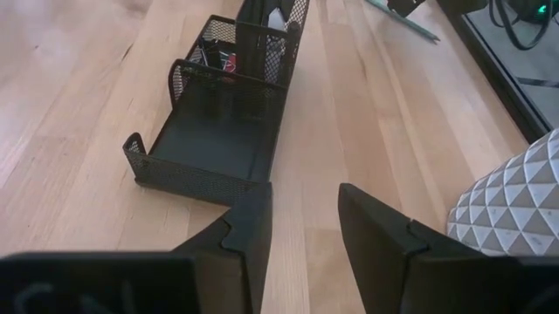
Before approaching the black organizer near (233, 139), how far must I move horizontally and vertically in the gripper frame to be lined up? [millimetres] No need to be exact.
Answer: left 54 mm, down 23 mm
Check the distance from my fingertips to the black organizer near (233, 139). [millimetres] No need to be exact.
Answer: 170 mm
